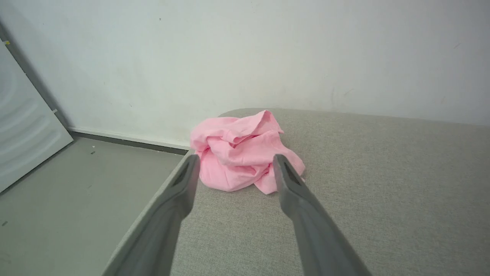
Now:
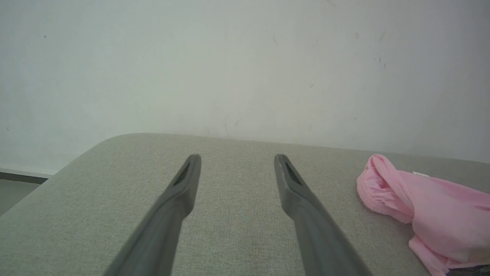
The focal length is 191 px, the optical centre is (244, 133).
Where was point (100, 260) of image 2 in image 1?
[279, 231]
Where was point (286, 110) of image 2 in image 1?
[412, 80]
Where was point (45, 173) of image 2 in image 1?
[162, 142]
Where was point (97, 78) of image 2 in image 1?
[205, 56]
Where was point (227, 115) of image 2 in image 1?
[335, 87]
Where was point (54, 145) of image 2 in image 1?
[168, 118]
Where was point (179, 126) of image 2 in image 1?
[279, 100]
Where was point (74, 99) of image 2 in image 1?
[184, 77]
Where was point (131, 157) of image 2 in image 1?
hidden
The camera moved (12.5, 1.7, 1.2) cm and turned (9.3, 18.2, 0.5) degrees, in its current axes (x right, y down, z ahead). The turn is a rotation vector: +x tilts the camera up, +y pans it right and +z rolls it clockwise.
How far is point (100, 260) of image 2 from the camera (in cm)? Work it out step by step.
Match in image 1: (279, 231)
Lens distortion: too large to triangulate
Estimated depth ≈ 19.4 cm
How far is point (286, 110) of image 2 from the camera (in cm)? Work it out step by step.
Match in image 1: (412, 80)
Lens distortion: too large to triangulate
Estimated depth ≈ 57.8 cm
